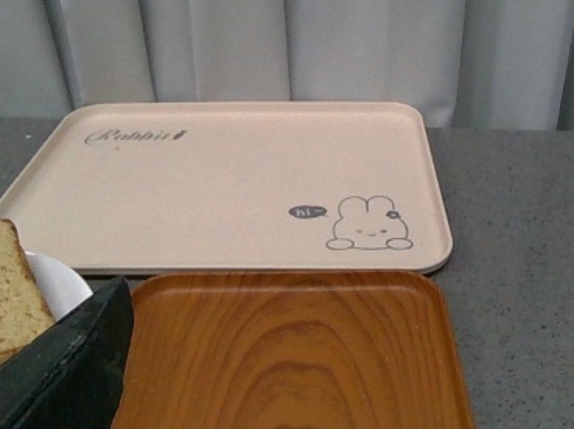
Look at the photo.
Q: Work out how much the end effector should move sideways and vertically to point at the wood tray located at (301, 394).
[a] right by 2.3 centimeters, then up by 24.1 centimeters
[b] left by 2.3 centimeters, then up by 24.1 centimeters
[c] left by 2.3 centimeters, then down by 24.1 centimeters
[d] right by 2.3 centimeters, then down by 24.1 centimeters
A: c
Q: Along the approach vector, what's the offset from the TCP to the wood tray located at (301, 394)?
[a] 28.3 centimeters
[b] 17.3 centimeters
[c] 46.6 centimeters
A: b
